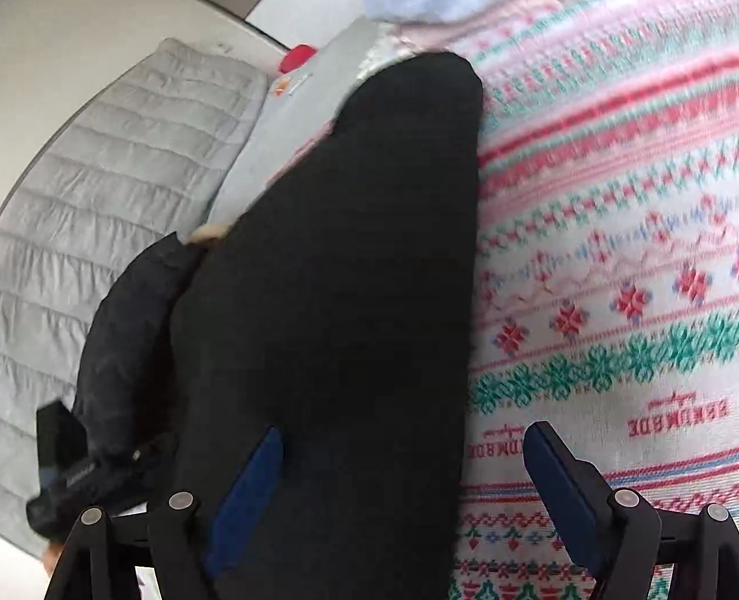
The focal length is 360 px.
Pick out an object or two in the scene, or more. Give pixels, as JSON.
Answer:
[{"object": "black garment", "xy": [345, 301]}]

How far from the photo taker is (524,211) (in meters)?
0.18

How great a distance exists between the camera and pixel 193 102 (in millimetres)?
960

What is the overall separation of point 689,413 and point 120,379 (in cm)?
51.8

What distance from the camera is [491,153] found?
0.21m

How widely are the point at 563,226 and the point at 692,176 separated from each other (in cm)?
7.4

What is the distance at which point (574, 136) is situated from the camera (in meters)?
0.17

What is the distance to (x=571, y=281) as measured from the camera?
0.470 feet

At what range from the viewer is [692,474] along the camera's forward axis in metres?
0.07

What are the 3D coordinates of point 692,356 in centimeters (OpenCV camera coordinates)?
(11.6, 1.8, 8.8)

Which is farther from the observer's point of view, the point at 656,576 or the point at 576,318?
the point at 576,318

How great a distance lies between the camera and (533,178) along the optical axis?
7.14 inches

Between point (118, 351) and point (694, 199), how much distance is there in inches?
21.90

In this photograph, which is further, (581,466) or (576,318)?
(576,318)

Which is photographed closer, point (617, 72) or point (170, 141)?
point (617, 72)

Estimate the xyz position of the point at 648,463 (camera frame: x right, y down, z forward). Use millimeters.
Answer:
(98, 56, 87)

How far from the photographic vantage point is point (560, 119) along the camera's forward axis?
0.18m

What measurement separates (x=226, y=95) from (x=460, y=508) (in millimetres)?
1347
